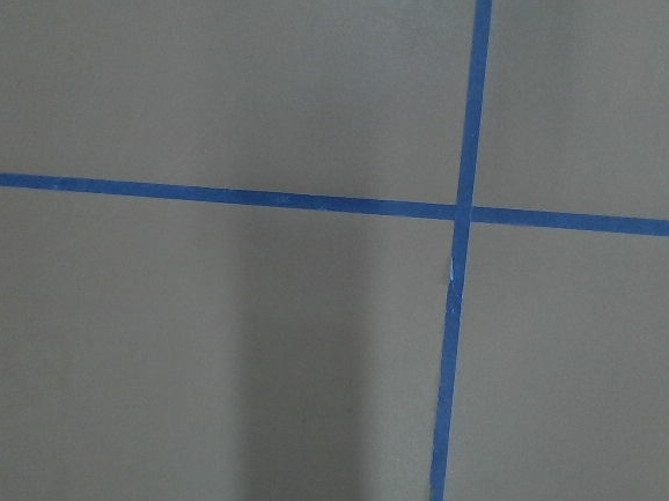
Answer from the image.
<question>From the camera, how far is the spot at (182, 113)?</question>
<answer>Close to 37.4cm.</answer>
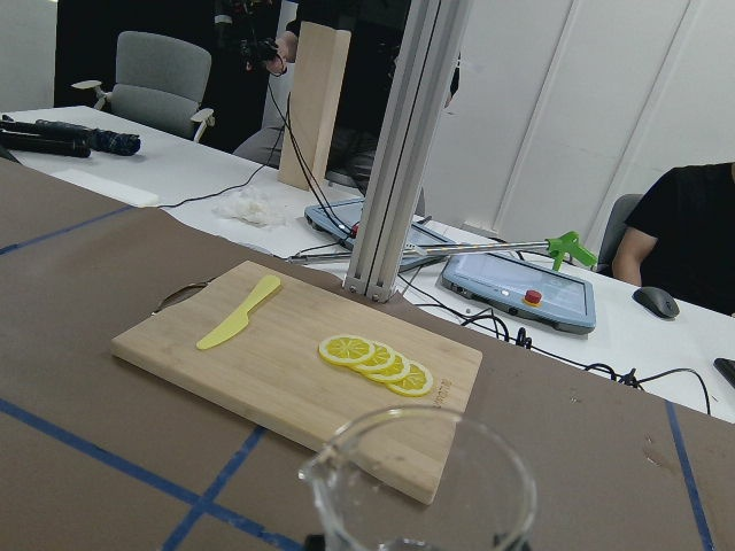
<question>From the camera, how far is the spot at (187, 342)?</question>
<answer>Close to 52.7cm.</answer>
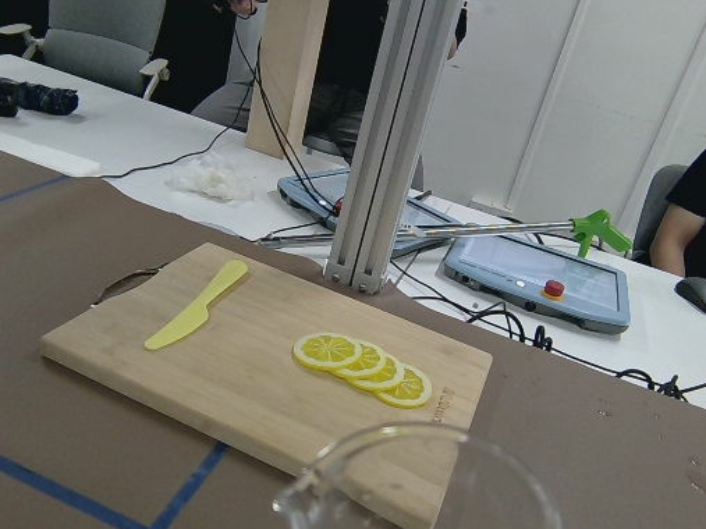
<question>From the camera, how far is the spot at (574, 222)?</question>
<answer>Close to 115.5cm.</answer>
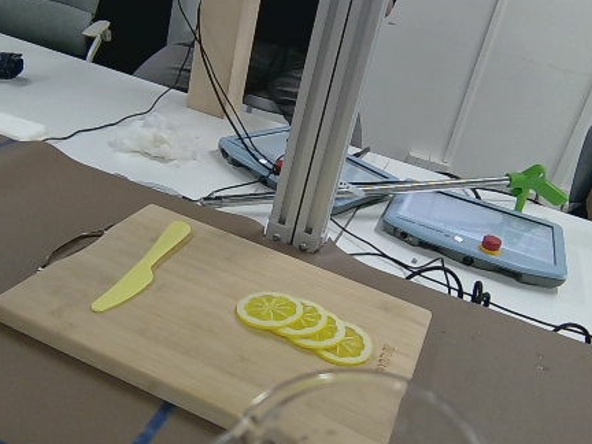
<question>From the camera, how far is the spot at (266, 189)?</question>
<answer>Close to 108.8cm.</answer>
